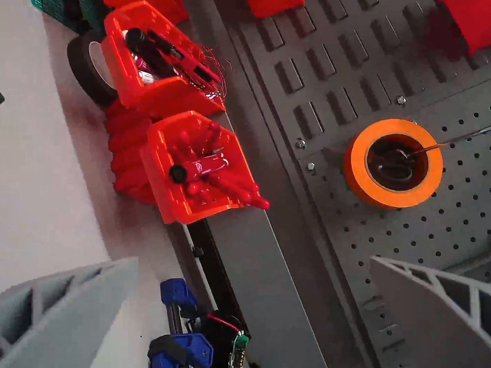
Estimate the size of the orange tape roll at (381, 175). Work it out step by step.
True size ≈ 12.6 cm
Edge pixels: (343, 163), (442, 163)
Size in the image = 442 − 343 = 99 px
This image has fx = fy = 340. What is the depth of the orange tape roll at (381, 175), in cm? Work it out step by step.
Depth = focal length × true size / size in the image = 340 × 12.6 / 99 = 43.3 cm
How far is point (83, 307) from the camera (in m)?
0.079
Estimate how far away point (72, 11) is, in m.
0.473
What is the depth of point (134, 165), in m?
0.423
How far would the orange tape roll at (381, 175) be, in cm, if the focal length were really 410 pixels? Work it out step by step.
Depth = focal length × true size / size in the image = 410 × 12.6 / 99 = 52.2 cm
